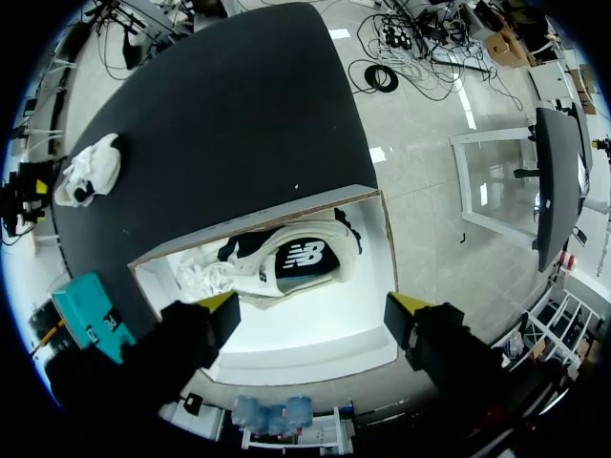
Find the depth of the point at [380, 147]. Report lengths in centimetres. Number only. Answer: 101.4
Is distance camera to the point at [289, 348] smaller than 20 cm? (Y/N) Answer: N
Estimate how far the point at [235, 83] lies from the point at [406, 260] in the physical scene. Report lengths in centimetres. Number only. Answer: 127.5
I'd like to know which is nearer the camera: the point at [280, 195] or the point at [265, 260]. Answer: point at [265, 260]
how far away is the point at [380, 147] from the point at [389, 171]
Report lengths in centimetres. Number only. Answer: 14.3
